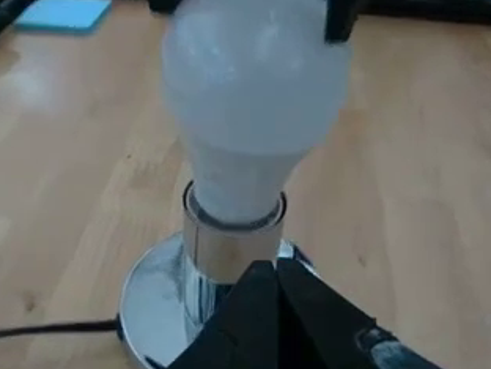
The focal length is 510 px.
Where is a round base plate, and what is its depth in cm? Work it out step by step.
Position in the image: (153, 325)
Endpoints: (121, 308), (183, 305)
Size in pixels = √((183 − 121)² + (308 − 305)²) = 62 px
Physical size ≈ 2.8 cm
Distance = focal length × physical size / size in pixels = 510 × 2.8 / 62 = 23.0 cm
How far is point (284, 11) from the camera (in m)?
0.15
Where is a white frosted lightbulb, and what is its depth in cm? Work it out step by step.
Position in the image: (254, 74)
Endpoints: (175, 117), (349, 61)
Size in pixels = √((349 − 175)² + (117 − 61)²) = 183 px
Physical size ≈ 5.5 cm
Distance = focal length × physical size / size in pixels = 510 × 5.5 / 183 = 15.3 cm
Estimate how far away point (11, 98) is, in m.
0.39
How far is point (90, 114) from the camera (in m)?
0.38
